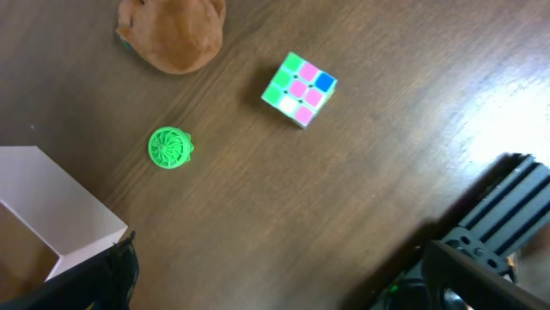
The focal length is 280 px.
Q1. Could you estimate how far the surface at column 446, row 65 is from the camera?
A1. 314 mm

Q2. Could you estimate how far the surface at column 183, row 153 is from the camera?
A2. 343 mm

Q3. Could you estimate how far the surface at column 507, row 194 is from the camera?
A3. 294 mm

Q4. Could you estimate how far the surface at column 137, row 158 is from the camera?
A4. 379 mm

Q5. Could you estimate how far the surface at column 71, row 62 is from the camera?
A5. 390 mm

Q6. Could you estimate how far the surface at column 268, row 58 is from the camera?
A6. 345 mm

Q7. does the surface at column 77, row 82 exceed 200 mm in distance from the camera
A7. yes

Q8. The surface at column 77, row 82 and the surface at column 268, row 58: distance?
A8. 274 mm

